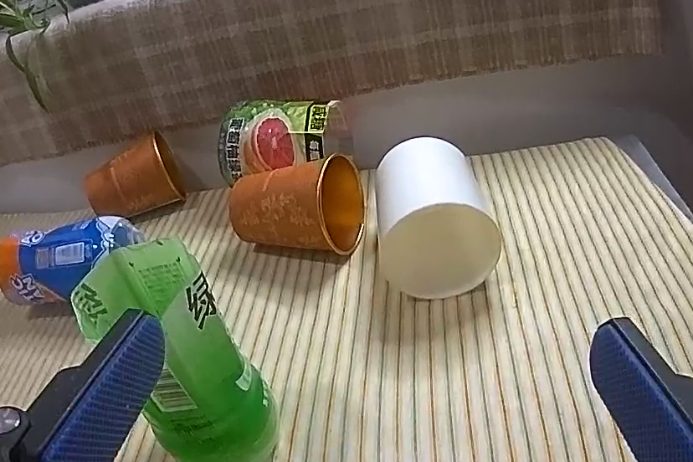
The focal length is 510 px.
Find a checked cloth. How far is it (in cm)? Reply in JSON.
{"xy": [370, 24], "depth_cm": 44.1}
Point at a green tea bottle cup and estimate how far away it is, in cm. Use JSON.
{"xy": [193, 368], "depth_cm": 19.4}
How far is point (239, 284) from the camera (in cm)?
36.4
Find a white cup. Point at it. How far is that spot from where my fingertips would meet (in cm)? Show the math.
Where the fingertips would meet: pixel (374, 297), depth ≈ 12.9 cm
White cup: pixel (435, 219), depth ≈ 29.4 cm
Forward = object depth - fingertip depth = 29.4 - 12.9 = 16.5 cm
Right of the fingertips ≈ 3.7 cm
Down from the fingertips ≈ 0.0 cm
Straight-line distance = sqrt(forward^2 + right^2 + down^2) = sqrt(16.5^2 + 3.7^2 + 0.0^2) = 16.9 cm
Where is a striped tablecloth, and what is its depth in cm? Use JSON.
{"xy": [454, 419], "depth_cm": 24.3}
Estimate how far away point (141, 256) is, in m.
0.20
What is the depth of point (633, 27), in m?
0.43
